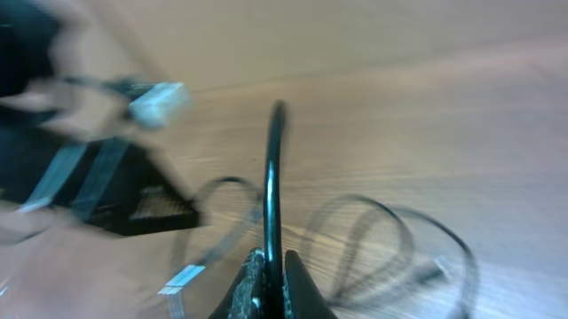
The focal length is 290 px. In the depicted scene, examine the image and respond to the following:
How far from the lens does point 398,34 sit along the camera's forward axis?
1.723 feet

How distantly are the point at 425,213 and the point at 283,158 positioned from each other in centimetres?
25.9

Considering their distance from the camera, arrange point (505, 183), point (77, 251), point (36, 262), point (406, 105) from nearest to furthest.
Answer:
point (505, 183), point (406, 105), point (77, 251), point (36, 262)

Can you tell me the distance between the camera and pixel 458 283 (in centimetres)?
29.2

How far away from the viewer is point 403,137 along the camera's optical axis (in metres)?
0.436

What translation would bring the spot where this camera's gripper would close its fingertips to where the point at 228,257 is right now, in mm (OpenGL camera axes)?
(-82, -120, -353)

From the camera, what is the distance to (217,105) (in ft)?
2.574

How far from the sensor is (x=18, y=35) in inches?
6.26

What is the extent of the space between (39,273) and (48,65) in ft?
2.408

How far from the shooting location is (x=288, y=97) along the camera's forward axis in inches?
25.52

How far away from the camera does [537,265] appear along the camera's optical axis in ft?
0.893

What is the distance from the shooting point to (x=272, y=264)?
0.264ft

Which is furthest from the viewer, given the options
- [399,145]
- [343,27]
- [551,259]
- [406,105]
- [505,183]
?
[343,27]

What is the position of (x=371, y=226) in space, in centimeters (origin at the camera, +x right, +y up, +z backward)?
(11.6, -8.9, -37.2)

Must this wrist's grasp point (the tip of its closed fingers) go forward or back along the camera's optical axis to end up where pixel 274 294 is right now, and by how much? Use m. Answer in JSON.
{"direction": "back", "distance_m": 0.018}

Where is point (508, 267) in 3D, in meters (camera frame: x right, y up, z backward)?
(0.224, -0.108, -0.281)

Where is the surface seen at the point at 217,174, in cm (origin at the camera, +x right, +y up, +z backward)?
(-13.1, -3.3, -59.3)

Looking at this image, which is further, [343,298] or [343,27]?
[343,27]

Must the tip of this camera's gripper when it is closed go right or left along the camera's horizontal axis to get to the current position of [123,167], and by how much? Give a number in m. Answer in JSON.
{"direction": "left", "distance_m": 0.106}

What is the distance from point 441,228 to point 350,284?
0.125 metres

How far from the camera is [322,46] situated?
0.613 meters

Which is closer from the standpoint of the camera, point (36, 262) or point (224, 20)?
point (224, 20)

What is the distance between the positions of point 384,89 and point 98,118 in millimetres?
816

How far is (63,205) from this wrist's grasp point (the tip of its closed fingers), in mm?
169

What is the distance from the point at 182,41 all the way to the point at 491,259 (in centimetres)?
80.3

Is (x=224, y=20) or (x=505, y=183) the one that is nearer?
(x=505, y=183)

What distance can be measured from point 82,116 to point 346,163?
78.8 cm
